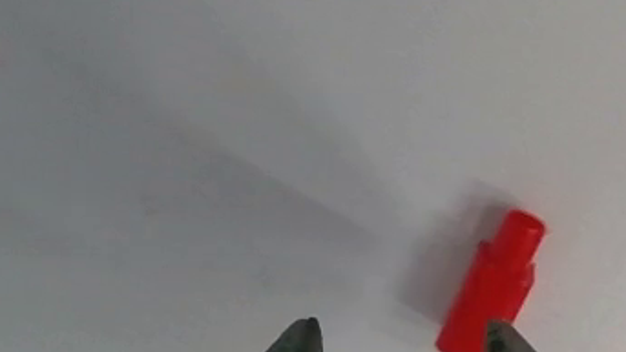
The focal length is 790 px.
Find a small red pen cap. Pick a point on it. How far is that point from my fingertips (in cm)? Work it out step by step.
Where the fingertips would meet: pixel (402, 335), depth ~ 14.9 cm
Small red pen cap: pixel (500, 276), depth ~ 16.3 cm
Forward = object depth - fingertip depth = 16.3 - 14.9 = 1.4 cm
Right of the fingertips ~ 2.0 cm
Down from the fingertips ~ -1.1 cm
Total distance = sqrt(forward**2 + right**2 + down**2) = sqrt(1.4**2 + 2.0**2 + (-1.1)**2) = 2.7 cm
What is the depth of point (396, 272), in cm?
17.3
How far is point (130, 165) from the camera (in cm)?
17.3
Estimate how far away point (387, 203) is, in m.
0.168
